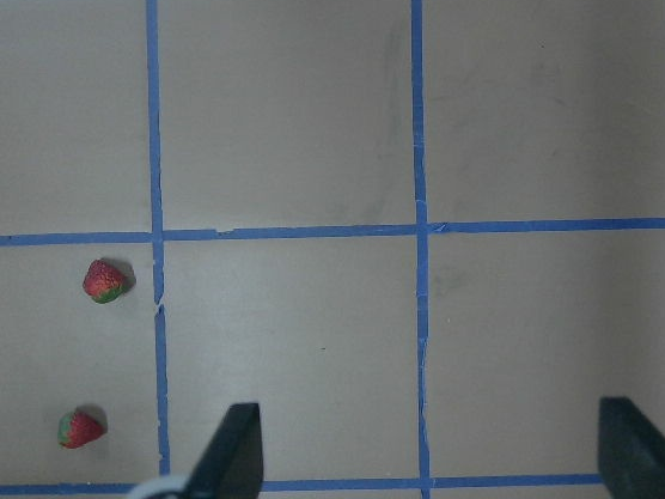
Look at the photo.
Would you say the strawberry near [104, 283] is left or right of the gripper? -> left
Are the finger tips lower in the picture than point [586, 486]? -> no
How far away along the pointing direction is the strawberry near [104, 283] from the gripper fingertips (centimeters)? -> about 31.9 centimetres
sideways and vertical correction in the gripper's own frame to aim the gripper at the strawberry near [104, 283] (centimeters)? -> left: 26.0 centimetres, down: 3.6 centimetres
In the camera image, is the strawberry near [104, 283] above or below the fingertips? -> above
